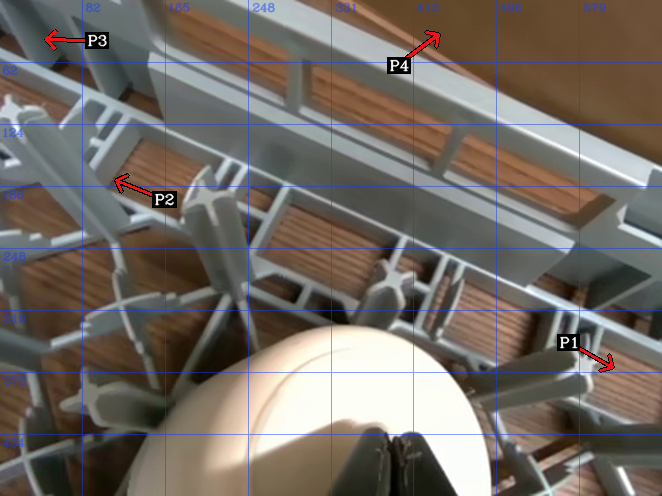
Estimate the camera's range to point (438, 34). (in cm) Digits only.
31.4
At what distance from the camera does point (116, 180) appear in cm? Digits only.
24.0
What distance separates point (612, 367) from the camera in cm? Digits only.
22.4
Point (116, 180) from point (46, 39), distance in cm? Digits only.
6.0
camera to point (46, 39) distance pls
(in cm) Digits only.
23.2
